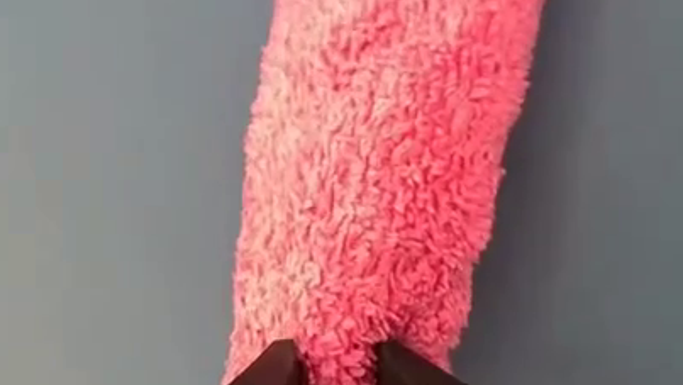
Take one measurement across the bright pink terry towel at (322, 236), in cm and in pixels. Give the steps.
Actual size: about 4.7 cm
Endpoints: (241, 220), (474, 267)
Size in pixels = sqrt((474 - 241)^2 + (267 - 220)^2) = 238 px
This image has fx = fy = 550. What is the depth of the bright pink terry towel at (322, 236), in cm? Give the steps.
Depth = focal length * actual size / size in pixels = 550 * 4.7 / 238 = 10.9 cm
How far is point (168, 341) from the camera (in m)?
0.235
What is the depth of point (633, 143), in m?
0.134
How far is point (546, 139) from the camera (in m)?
0.145
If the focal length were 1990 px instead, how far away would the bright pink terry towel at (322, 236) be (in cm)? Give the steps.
Depth = focal length * actual size / size in pixels = 1990 * 4.7 / 238 = 39.3 cm
